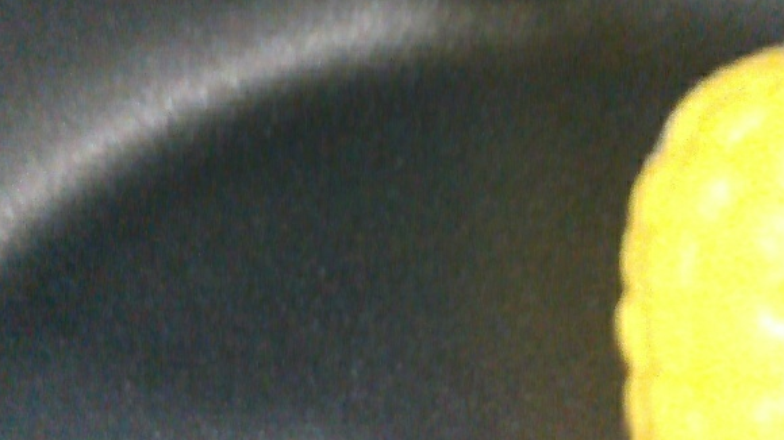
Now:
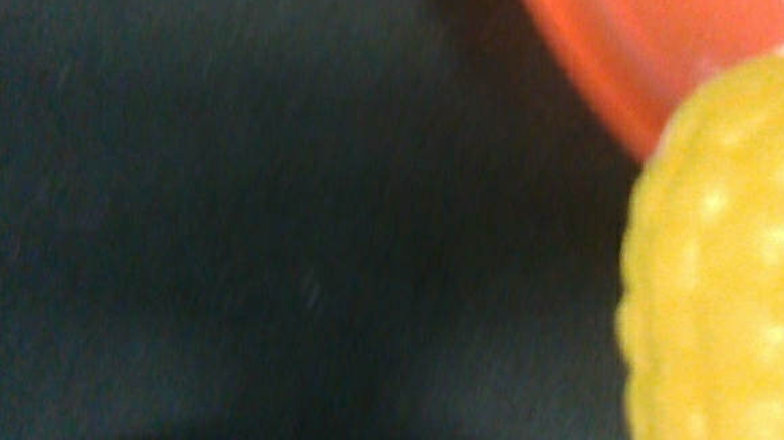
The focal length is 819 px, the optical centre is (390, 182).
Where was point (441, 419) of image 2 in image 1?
out of view
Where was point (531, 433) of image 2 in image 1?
out of view
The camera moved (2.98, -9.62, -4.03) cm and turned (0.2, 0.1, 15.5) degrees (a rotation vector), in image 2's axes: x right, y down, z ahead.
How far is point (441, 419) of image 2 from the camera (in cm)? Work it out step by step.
In image 1: out of view, so can't triangulate
Depth by eye ≈ 13.2 cm
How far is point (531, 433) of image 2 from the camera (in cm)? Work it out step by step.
In image 1: out of view, so can't triangulate
Depth by eye ≈ 13.2 cm
